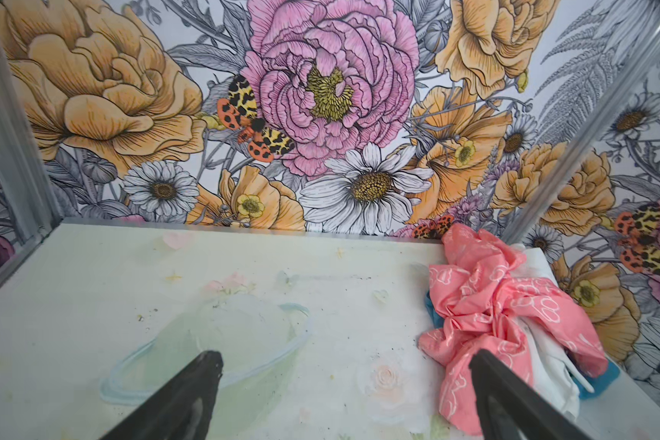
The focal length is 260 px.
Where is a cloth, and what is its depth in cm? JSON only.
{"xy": [476, 293], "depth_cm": 43.9}
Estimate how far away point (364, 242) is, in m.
0.669
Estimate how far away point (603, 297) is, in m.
0.661
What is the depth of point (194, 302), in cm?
41.5
